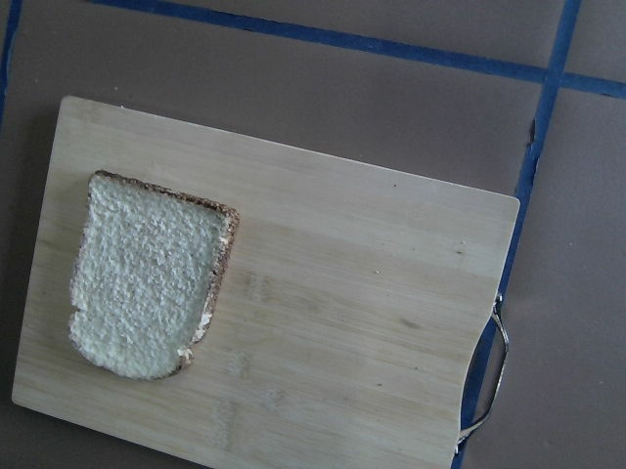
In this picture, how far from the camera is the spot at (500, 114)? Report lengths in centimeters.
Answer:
31.1 centimeters.
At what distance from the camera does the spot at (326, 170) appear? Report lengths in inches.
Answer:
12.6 inches.
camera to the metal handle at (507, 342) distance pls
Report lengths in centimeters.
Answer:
31.7 centimeters.
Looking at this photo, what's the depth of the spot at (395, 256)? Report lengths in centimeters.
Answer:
31.5 centimeters.
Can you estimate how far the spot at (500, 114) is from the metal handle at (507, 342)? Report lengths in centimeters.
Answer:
15.9 centimeters.
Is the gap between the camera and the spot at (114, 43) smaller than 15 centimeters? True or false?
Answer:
False.
